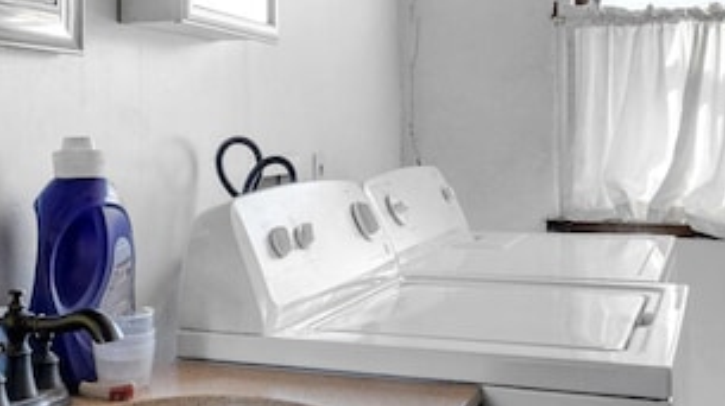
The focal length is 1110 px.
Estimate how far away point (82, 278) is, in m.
1.421
